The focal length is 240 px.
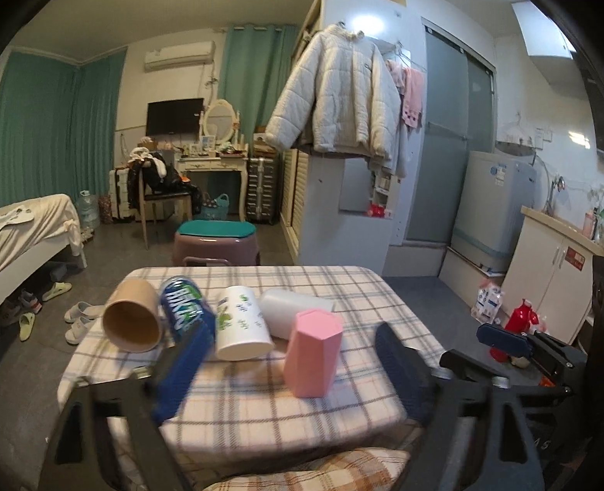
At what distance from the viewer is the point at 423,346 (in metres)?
0.328

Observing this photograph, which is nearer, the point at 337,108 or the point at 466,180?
the point at 337,108

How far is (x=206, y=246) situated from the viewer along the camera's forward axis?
0.790m

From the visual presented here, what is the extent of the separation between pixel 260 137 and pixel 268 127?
162.9cm

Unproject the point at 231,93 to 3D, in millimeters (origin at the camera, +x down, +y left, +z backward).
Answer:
(-1769, 785, -2246)

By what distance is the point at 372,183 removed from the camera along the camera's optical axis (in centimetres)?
155.7

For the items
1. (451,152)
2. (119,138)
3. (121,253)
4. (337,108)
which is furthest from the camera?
(119,138)

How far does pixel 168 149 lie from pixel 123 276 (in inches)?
67.91

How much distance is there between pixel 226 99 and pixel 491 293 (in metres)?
3.065

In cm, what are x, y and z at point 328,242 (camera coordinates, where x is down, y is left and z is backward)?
(-1.9, -16.2, -143.8)

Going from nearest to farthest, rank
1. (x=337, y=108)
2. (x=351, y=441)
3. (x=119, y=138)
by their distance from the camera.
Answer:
(x=351, y=441)
(x=337, y=108)
(x=119, y=138)

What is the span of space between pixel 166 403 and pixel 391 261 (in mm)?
1696

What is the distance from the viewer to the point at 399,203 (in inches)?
57.66

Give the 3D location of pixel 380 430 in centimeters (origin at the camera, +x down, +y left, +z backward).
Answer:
(21.1, -9.5, -20.3)

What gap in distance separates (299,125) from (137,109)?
2573 millimetres

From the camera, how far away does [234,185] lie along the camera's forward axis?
246.7cm

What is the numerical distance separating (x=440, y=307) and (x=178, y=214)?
8.999ft

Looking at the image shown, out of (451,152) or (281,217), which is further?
(281,217)

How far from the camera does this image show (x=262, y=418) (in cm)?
20.4

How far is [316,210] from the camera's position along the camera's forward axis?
4.412 ft

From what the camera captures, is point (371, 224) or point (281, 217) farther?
point (281, 217)

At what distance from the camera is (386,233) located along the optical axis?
1.491 m

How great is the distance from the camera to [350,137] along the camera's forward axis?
3.489 ft
